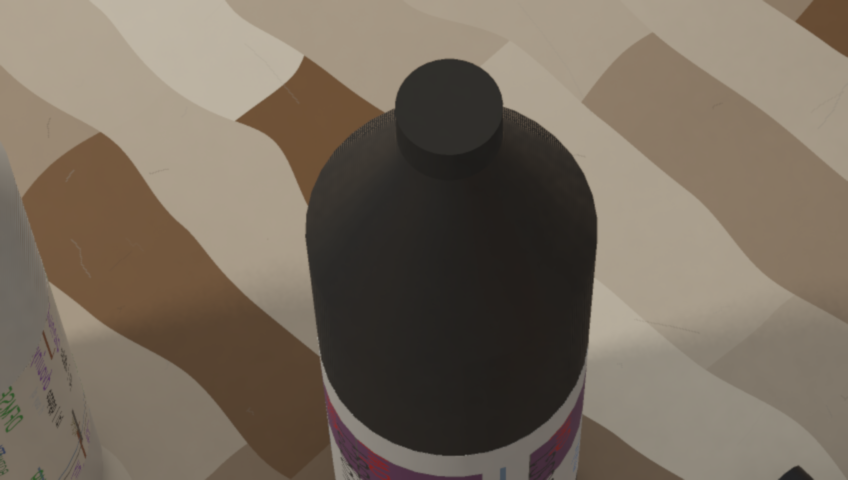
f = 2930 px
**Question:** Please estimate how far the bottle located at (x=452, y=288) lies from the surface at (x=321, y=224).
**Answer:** Just about 5.0 cm.

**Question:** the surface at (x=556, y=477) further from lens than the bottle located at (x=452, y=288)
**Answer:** Yep

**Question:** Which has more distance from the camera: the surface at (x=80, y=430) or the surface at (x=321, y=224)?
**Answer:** My answer is the surface at (x=80, y=430).

